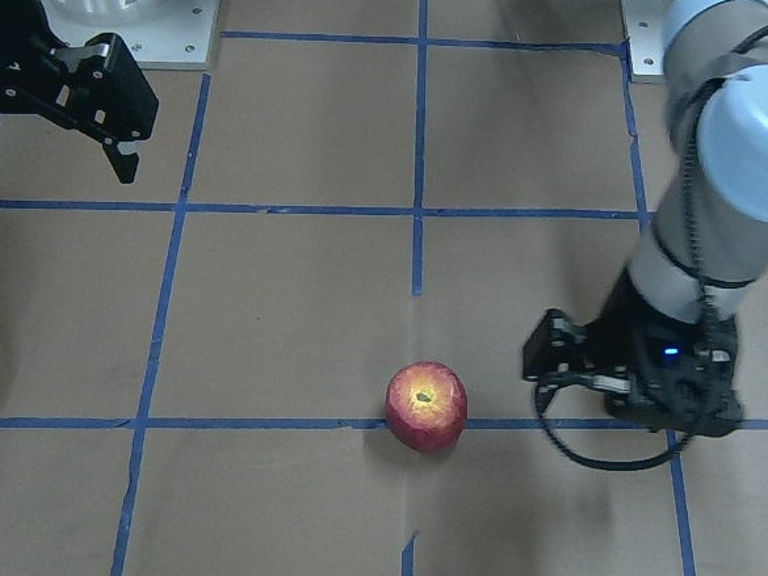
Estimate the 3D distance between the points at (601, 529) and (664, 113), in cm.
48.7
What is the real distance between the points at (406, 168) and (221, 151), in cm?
20.3
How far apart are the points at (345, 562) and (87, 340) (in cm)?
33.4
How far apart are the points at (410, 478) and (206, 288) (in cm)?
28.5
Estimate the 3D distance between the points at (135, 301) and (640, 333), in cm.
54.7
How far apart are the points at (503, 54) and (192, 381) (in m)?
0.522
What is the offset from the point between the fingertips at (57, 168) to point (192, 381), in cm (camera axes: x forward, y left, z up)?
28.8, 0.8, -16.3
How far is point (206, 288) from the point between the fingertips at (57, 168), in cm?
34.5
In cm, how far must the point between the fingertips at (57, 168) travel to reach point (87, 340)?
34.5
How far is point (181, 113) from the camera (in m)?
1.021
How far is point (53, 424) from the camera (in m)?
0.835
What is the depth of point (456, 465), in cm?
83.3
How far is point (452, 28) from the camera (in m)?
1.106
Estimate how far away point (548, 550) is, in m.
0.801
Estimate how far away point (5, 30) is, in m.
0.452
